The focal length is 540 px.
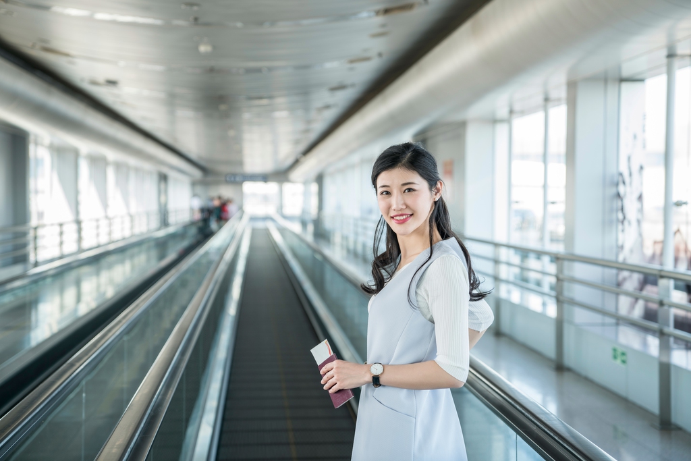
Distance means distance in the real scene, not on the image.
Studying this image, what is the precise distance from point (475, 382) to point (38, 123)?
34.8 ft

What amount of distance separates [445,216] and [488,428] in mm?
962

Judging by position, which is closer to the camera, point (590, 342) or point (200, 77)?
point (590, 342)

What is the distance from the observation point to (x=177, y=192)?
146 ft

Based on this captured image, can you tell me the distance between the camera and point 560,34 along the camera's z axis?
463 cm

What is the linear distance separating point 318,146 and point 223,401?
15.6m

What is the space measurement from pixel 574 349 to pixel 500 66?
3.12 m

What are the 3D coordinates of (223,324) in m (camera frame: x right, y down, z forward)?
(-1.78, 1.38, 7.86)

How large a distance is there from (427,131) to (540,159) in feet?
13.1

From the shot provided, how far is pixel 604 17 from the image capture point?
409 cm

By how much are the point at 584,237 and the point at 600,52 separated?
3021 mm

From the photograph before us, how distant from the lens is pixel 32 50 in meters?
8.80

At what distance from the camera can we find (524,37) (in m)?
4.99

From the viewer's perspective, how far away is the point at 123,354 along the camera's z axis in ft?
12.9

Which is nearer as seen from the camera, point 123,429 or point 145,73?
point 123,429

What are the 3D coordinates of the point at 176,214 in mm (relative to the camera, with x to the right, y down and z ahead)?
(-11967, -1099, 38031)

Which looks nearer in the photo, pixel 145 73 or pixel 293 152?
pixel 145 73

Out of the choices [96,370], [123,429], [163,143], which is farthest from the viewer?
[163,143]

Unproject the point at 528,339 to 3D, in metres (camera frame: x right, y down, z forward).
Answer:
(2.29, 1.37, 6.73)

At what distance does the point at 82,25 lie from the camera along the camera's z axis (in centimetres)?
694

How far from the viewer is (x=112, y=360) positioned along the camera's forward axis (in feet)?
11.9

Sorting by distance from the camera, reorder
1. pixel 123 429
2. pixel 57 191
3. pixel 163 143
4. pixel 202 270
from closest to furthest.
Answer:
pixel 123 429 → pixel 202 270 → pixel 57 191 → pixel 163 143

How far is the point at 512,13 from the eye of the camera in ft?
16.1
